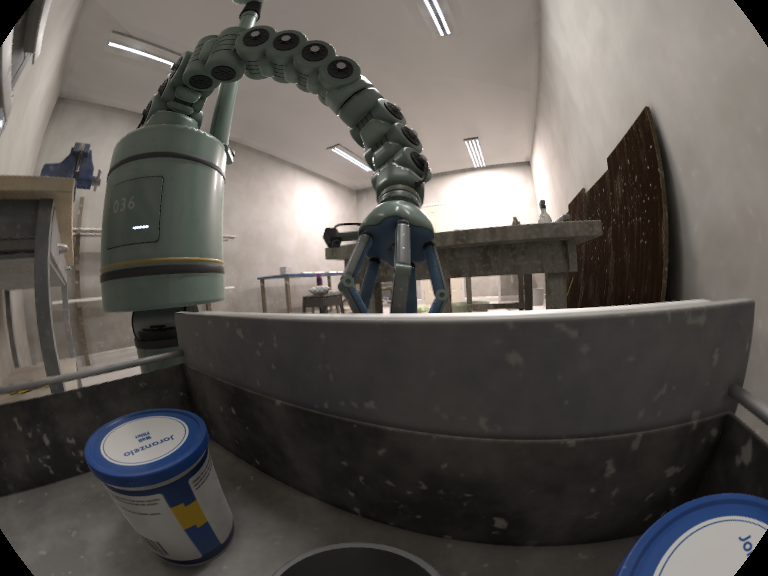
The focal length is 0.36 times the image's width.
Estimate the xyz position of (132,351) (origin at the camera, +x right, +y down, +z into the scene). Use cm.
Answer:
(-255.7, 64.6, 188.9)

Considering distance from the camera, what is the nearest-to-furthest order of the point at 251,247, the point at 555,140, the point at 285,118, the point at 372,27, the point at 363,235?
1. the point at 363,235
2. the point at 372,27
3. the point at 555,140
4. the point at 285,118
5. the point at 251,247

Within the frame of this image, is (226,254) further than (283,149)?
No

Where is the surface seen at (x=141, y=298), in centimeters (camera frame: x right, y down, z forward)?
(-39.6, 1.7, 32.2)

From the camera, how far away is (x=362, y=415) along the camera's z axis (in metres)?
0.185

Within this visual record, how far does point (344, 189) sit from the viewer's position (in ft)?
18.644

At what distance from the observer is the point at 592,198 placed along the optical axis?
1.446 metres

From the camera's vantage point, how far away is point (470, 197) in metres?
5.005

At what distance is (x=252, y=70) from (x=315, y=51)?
139 millimetres

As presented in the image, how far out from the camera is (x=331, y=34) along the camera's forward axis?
62.09 inches

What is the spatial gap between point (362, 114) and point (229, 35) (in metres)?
0.323

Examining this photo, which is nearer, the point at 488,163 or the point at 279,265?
the point at 279,265

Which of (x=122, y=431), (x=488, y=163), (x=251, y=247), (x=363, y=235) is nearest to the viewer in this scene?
(x=122, y=431)

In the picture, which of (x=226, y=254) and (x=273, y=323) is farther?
(x=226, y=254)

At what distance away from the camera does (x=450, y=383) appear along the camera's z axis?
0.510 feet

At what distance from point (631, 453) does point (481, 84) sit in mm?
3401

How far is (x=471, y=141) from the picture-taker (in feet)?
12.283

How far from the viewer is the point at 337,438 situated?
0.193m

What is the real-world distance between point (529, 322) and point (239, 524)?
297mm

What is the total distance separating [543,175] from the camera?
3.317 metres

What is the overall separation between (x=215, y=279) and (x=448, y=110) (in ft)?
11.659

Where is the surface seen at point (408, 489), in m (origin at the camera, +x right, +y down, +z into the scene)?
(0.019, 0.153, 0.168)

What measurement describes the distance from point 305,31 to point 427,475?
8.897 feet
